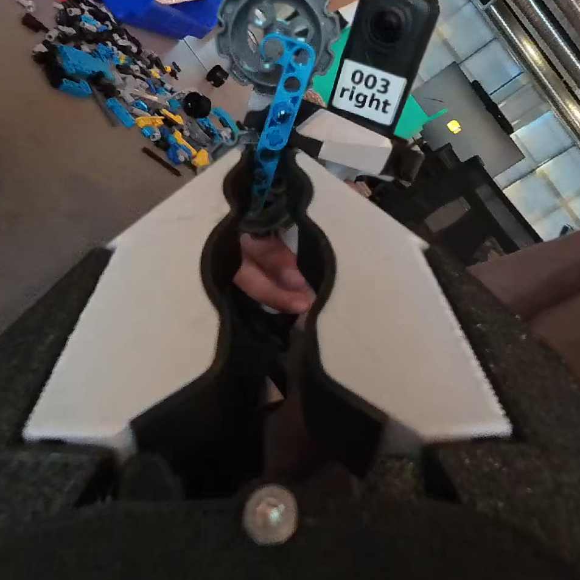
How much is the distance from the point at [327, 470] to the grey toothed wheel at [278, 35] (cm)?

28.0 centimetres.

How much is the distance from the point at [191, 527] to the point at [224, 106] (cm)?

74.7 centimetres.

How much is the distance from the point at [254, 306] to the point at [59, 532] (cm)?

29.5 centimetres.

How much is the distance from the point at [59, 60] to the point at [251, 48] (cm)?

35.2 centimetres.

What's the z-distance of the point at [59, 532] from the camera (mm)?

55 millimetres.

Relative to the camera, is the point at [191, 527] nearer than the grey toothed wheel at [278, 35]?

Yes.

